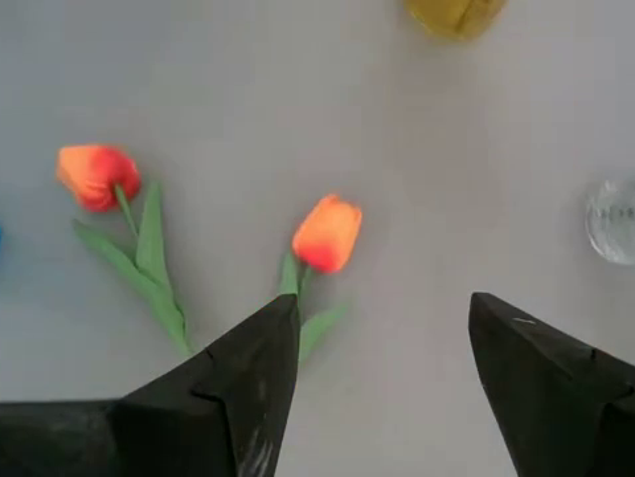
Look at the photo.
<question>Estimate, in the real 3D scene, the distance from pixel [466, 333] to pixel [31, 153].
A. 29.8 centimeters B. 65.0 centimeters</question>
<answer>A</answer>
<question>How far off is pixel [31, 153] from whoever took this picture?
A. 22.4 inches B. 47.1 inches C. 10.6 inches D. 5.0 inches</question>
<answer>C</answer>
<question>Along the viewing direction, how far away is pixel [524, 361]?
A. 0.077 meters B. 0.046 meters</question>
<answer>A</answer>
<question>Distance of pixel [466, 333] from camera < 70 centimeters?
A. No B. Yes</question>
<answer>B</answer>
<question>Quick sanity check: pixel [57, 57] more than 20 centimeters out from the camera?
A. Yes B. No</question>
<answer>A</answer>
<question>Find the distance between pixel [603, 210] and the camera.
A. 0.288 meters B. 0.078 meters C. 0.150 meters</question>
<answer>A</answer>
